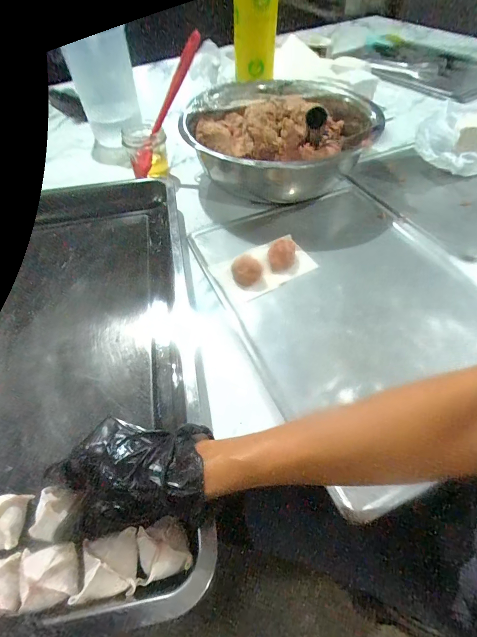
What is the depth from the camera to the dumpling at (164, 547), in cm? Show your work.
Opposite edges: (164, 518), (164, 579)
Physical size across the line of sight ≈ 4.9 cm
Size in pixels = 579 - 518 = 61 px
Focal length ≈ 340 px
Depth = focal length · physical size / size in pixels = 340 · 4.9 / 61 = 27.3 cm
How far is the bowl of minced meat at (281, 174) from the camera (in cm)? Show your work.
Opposite edges: (178, 128), (384, 128)
Physical size across the line of sight ≈ 38.6 cm
Size in pixels = 384 - 178 = 206 px
Depth = focal length · physical size / size in pixels = 340 · 38.6 / 206 = 63.7 cm
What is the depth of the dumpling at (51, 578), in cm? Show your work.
Opposite edges: (48, 546), (48, 608)
Physical size across the line of sight ≈ 4.8 cm
Size in pixels = 608 - 546 = 62 px
Depth = focal length · physical size / size in pixels = 340 · 4.8 / 62 = 26.3 cm
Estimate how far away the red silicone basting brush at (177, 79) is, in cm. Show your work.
Opposite edges: (196, 29), (136, 177)
Physical size across the line of sight ≈ 26.8 cm
Size in pixels = √((196 - 136)² + (177 - 29)²) = 160 px
Depth = focal length · physical size / size in pixels = 340 · 26.8 / 160 = 57.0 cm
